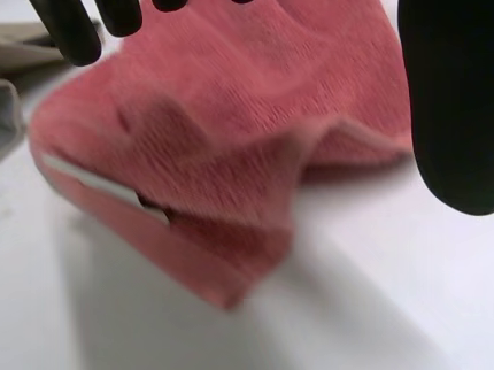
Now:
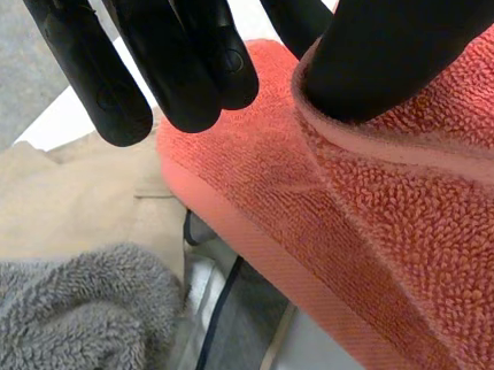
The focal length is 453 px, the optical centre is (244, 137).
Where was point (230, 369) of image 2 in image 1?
out of view
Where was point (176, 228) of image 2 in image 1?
out of view
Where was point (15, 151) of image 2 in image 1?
out of view
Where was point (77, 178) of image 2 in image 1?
out of view
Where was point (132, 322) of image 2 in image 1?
out of view
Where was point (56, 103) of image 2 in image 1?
out of view
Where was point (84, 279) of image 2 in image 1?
out of view
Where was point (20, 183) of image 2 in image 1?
out of view
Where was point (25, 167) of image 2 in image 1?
out of view
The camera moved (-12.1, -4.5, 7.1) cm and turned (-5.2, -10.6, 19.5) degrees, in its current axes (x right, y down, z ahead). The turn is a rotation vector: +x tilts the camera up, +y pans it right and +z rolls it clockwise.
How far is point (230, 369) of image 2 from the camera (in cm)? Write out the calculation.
In image 1: out of view, so can't triangulate
Depth ≈ 21.9 cm
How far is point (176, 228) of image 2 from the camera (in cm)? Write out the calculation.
In image 1: out of view, so can't triangulate
Depth ≈ 23.4 cm
